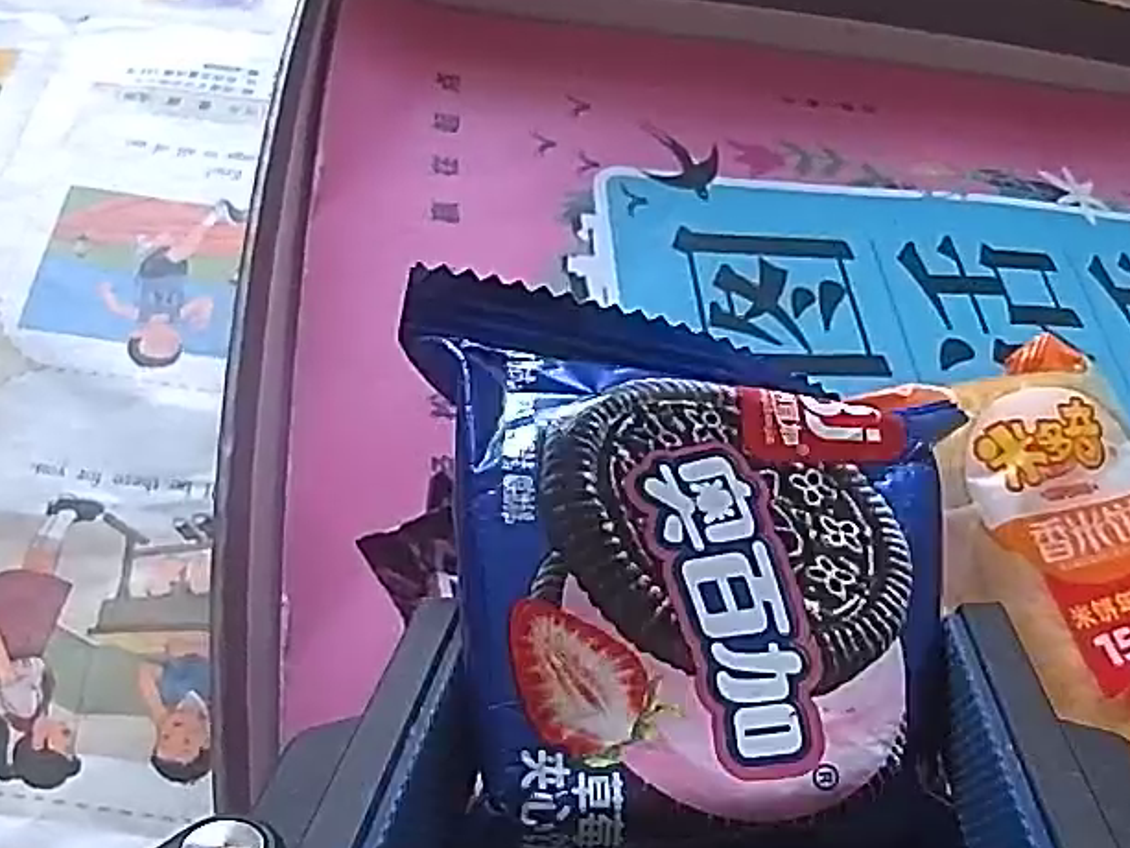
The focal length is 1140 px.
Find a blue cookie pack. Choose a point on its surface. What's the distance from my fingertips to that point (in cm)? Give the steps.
Where the fingertips would meet: pixel (720, 632), depth ≈ 13.1 cm
Blue cookie pack: pixel (699, 557), depth ≈ 11.2 cm
Ahead = object depth − fingertip depth = 11.2 − 13.1 = -1.9 cm
Right of the fingertips ≈ -0.2 cm
Down from the fingertips ≈ -1.3 cm
Total distance = √(ahead² + right² + down²) = √((-1.9)² + (-0.2)² + (-1.3)²) = 2.3 cm
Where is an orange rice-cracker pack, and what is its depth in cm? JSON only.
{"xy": [1057, 500], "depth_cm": 17.5}
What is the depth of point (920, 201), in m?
0.256
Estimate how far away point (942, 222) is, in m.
0.252
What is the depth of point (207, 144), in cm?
22.6
